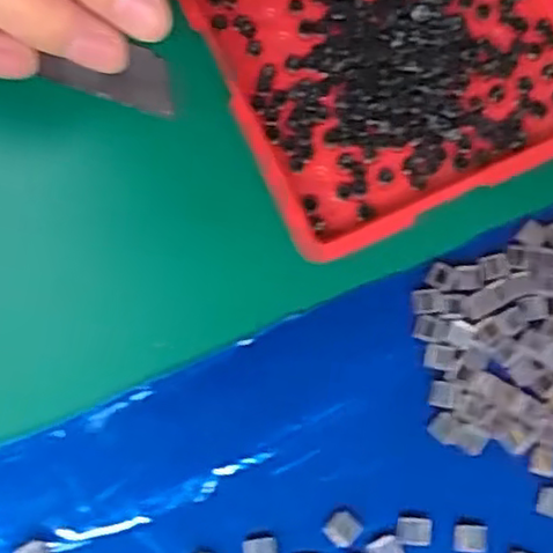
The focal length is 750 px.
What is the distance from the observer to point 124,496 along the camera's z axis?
0.185 m

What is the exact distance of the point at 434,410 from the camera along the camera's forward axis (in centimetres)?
19.2

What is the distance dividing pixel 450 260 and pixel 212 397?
2.77 inches

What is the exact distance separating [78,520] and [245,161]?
9.8 cm

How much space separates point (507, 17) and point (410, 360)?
102mm

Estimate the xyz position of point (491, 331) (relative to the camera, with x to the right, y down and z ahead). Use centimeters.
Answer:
(5.5, 1.4, 19.5)

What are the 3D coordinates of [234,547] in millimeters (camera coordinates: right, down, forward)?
(-10, 63, 184)

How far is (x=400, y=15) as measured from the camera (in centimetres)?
20.5

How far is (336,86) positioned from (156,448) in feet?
0.344

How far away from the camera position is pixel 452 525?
7.40 inches

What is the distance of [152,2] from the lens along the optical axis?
6.35 inches

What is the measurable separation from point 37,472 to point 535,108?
0.160m

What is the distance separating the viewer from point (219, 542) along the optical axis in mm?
184

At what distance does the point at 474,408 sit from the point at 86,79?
13.2 cm

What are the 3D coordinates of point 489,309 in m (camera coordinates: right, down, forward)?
(0.055, 0.008, 0.196)

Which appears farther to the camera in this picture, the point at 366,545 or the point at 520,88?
the point at 520,88

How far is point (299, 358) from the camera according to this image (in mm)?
192

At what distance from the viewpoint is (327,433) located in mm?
190

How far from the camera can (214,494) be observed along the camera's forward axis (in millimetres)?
186

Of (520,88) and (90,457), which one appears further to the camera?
(520,88)

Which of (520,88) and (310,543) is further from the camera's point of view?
(520,88)
